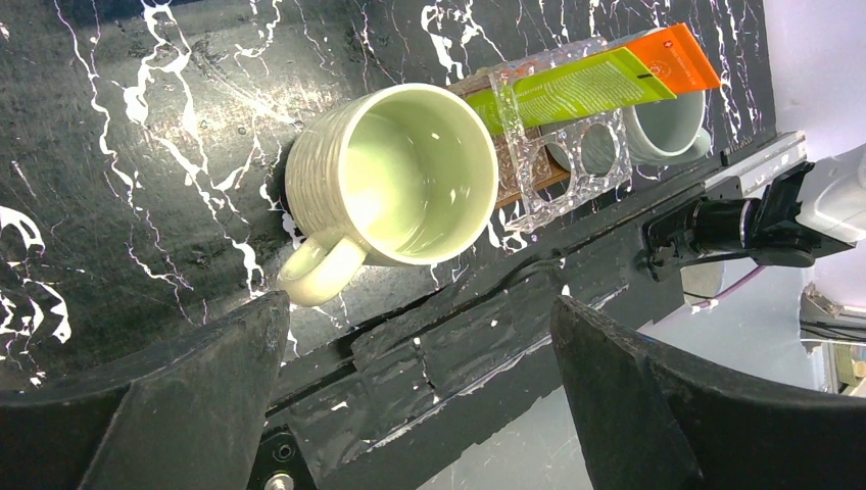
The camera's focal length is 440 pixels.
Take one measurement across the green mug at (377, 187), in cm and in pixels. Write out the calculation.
Real span ≈ 11.9 cm
Endpoints: (293, 217), (492, 147)
Span in the image = √((492 - 293)² + (217 - 147)²) = 211 px
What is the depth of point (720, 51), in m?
0.544
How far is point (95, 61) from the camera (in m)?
0.244
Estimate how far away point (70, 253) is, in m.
0.243
